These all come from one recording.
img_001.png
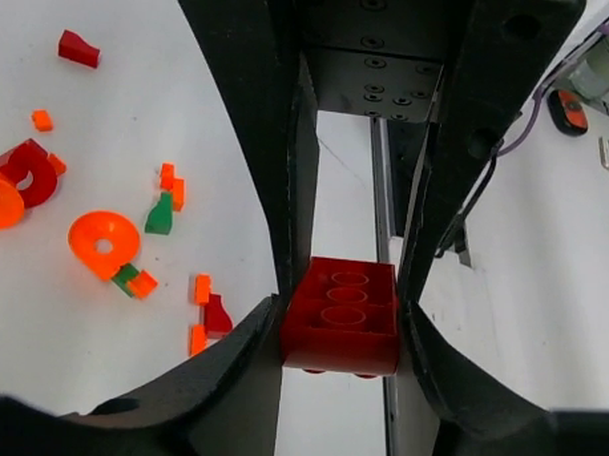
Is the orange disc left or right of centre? left
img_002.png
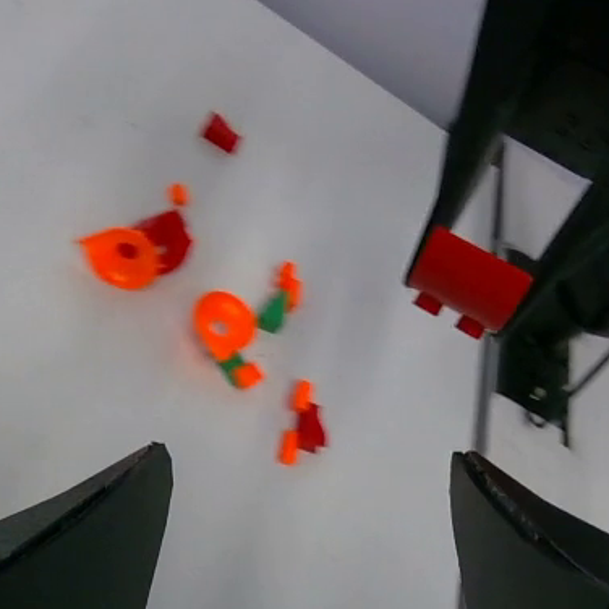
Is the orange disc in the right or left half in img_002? left
